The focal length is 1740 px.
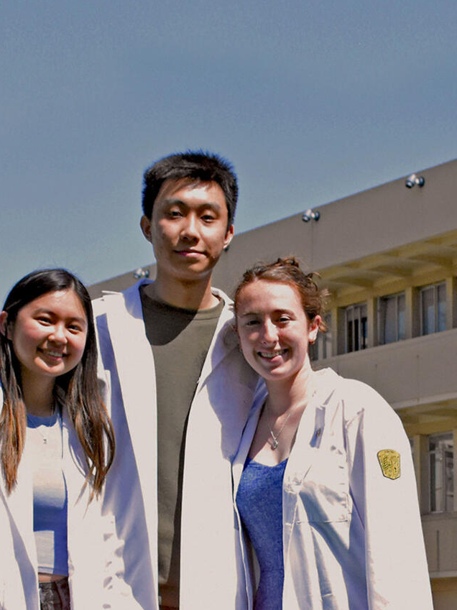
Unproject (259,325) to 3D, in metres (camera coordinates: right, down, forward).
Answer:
(0.11, 0.08, 6.30)

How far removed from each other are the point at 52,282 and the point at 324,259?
34602mm

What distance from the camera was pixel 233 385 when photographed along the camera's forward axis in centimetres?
658

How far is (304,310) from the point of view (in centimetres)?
633

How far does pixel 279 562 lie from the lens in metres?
6.07

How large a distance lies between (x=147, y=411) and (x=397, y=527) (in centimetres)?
106

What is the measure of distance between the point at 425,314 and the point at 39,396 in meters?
34.9

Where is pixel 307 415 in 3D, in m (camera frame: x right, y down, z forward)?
(0.28, 0.39, 6.19)

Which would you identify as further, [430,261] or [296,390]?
[430,261]

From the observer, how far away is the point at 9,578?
586 centimetres

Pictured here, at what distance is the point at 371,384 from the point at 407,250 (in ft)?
11.0

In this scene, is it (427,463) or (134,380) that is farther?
(427,463)

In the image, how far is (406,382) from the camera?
127ft

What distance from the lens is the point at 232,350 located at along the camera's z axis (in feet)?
21.8

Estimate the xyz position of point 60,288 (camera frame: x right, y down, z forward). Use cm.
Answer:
(-59, -6, 618)

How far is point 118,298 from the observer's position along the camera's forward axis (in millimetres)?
6737

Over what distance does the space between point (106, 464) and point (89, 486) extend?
116 millimetres

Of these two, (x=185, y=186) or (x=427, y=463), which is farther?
(x=427, y=463)

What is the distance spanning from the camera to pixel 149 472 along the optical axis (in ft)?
20.6

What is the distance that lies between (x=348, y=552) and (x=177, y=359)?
112 centimetres

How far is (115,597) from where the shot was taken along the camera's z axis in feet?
20.3
